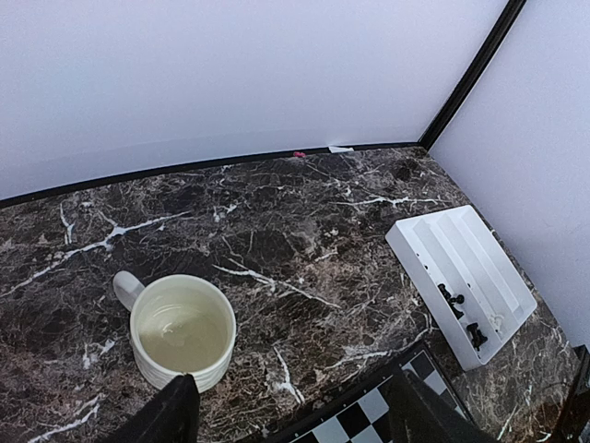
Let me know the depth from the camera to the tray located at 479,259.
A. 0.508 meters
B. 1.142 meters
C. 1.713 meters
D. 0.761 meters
A
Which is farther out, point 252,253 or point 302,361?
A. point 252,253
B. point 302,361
A
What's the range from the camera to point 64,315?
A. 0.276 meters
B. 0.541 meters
A
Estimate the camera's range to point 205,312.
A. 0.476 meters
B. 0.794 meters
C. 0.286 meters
C
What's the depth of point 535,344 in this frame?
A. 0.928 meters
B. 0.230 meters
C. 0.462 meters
C
